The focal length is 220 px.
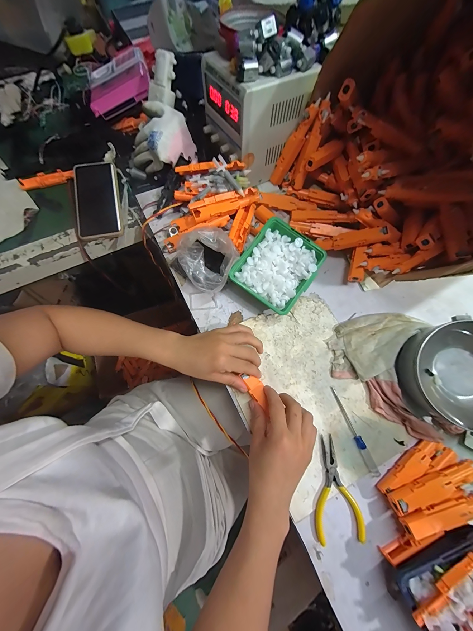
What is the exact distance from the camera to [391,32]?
288mm

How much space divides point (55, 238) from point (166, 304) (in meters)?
0.376

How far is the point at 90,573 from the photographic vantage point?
17.5cm

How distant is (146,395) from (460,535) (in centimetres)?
49.6

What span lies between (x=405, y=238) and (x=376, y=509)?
16.05 inches

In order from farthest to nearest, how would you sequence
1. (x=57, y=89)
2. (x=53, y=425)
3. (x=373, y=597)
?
(x=57, y=89)
(x=373, y=597)
(x=53, y=425)

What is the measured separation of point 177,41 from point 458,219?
594 mm

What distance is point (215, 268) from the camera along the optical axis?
36.2cm

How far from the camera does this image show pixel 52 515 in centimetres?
17.3

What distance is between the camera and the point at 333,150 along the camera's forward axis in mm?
374

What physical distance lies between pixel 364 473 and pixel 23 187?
79.5 cm

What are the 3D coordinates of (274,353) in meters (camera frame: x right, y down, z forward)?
(0.062, 0.062, 0.358)

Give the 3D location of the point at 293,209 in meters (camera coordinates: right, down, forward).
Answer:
(0.107, -0.199, 0.415)

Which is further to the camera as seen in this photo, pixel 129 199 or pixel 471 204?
pixel 129 199

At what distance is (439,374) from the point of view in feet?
1.069

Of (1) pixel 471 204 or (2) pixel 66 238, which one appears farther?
(2) pixel 66 238

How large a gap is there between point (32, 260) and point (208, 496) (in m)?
0.514

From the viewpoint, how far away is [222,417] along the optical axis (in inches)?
16.08

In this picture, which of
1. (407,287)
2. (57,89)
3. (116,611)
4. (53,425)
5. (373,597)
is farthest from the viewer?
(57,89)

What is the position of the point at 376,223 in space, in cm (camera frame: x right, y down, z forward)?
(23.0, -15.1, 36.4)

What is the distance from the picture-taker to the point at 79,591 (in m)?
0.163

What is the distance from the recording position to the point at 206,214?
0.370 metres

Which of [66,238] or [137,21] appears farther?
[137,21]
